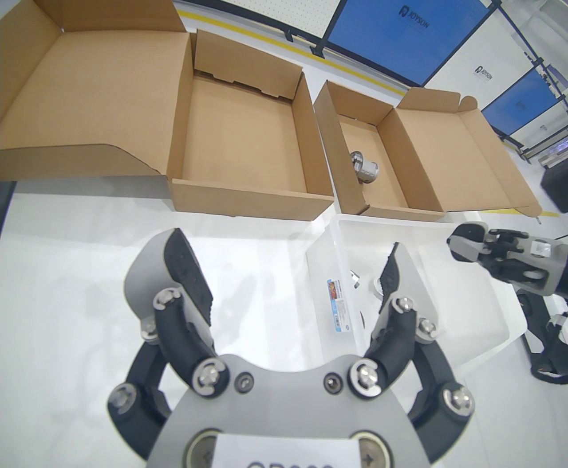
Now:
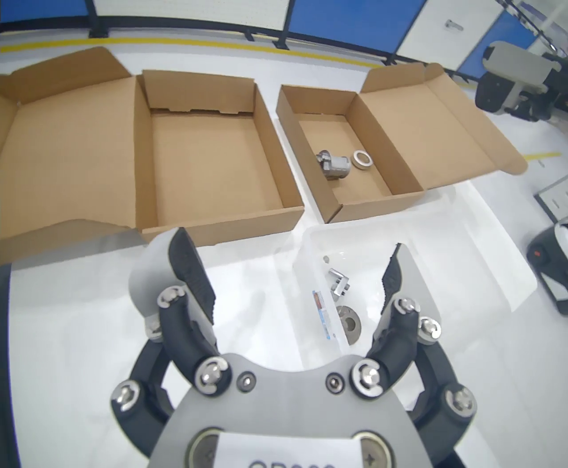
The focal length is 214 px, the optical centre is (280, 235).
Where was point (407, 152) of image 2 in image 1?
[433, 172]
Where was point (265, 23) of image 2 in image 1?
[307, 27]
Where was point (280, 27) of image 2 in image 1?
[321, 35]
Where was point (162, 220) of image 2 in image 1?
[187, 176]
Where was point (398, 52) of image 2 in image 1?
[426, 85]
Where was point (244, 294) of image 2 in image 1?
[255, 272]
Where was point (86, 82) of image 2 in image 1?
[139, 25]
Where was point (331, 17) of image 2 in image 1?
[371, 38]
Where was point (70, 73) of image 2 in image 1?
[127, 11]
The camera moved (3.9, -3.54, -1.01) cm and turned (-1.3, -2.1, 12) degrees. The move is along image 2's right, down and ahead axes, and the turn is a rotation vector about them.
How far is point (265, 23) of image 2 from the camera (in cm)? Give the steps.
In image 1: (307, 27)
Lens distortion: too large to triangulate
Depth by eye ≈ 137.1 cm
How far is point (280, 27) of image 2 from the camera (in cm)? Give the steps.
In image 1: (321, 35)
Lens distortion: too large to triangulate
Depth by eye ≈ 144.2 cm
